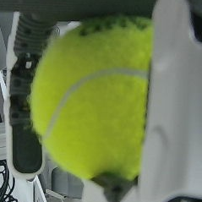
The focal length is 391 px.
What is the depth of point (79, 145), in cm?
11.4
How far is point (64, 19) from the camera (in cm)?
11.5
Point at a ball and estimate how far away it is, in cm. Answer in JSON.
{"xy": [100, 98], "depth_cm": 10.9}
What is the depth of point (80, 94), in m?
0.110
